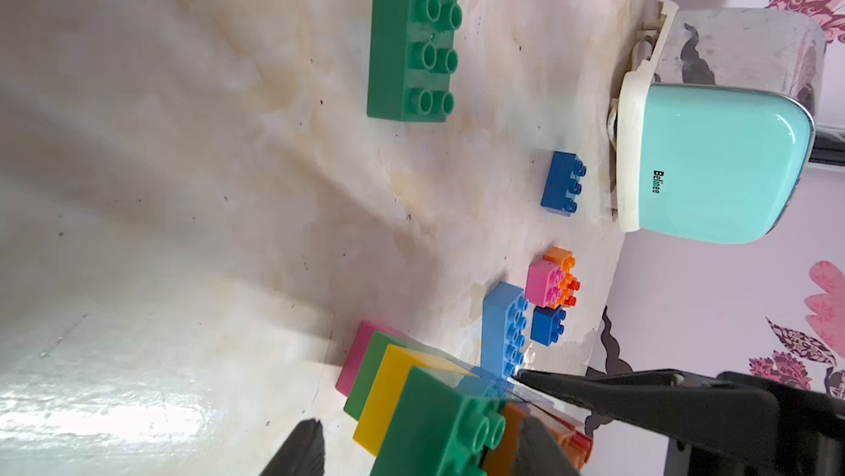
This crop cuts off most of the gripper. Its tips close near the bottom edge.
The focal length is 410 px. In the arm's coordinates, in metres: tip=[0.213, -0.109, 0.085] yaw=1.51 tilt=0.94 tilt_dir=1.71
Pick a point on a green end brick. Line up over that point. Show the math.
Green end brick: pixel (436, 446)
Where the gripper would land: (236, 332)
Gap right in the image: about 0.014 m
Gap up in the image: about -0.012 m
Image right, in the arm's axes = (cos(yaw), sin(yaw)) = (cos(1.51), sin(1.51)) = (0.061, 0.998)
Image up, in the arm's axes = (-sin(yaw), cos(yaw)) = (-0.998, 0.061)
Move = gap right * image right + gap up * image up = 0.014 * (0.061, 0.998) + (-0.012) * (-0.998, 0.061) = (0.013, 0.013) m
Goal = tip + move = (0.213, -0.109) + (0.013, 0.013) = (0.226, -0.096) m
Length of the move = sqrt(0.013^2 + 0.013^2) = 0.018 m
Lined up to begin with (within 0.02 m)? 0.018 < 0.02, so yes
